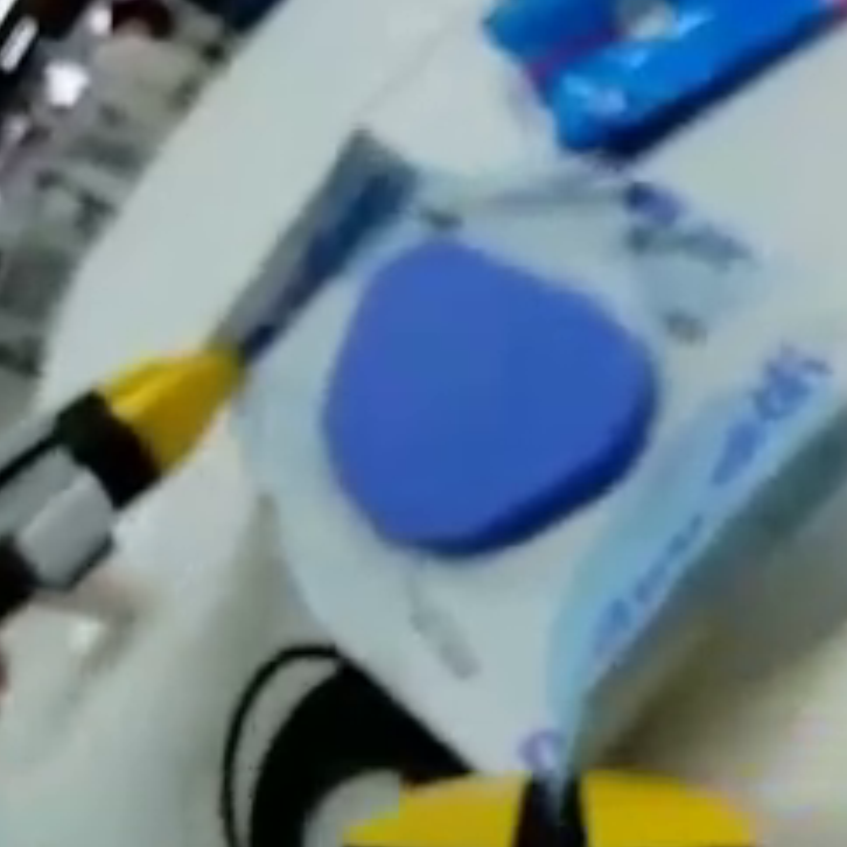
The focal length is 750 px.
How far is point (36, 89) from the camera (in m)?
2.65
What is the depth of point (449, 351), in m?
0.18
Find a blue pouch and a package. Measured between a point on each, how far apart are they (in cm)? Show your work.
Blue pouch: pixel (631, 33), depth ≈ 21.1 cm
Package: pixel (530, 645), depth ≈ 13.5 cm
Offset in the image plane ≈ 17.2 cm
Depth offset = 21.1 - 13.5 = 7.6 cm
Straight-line distance = √(offset in the image plane² + depth offset²) = √(17.2² + 7.6²) = 18.8 cm
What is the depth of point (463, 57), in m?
0.33
